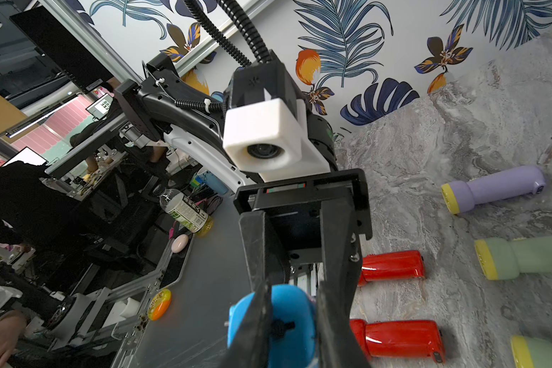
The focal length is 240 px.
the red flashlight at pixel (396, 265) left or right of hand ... Right.
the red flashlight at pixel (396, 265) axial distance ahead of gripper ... 18.7 cm.
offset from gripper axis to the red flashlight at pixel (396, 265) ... 14.4 cm to the right; 19.8 cm down.
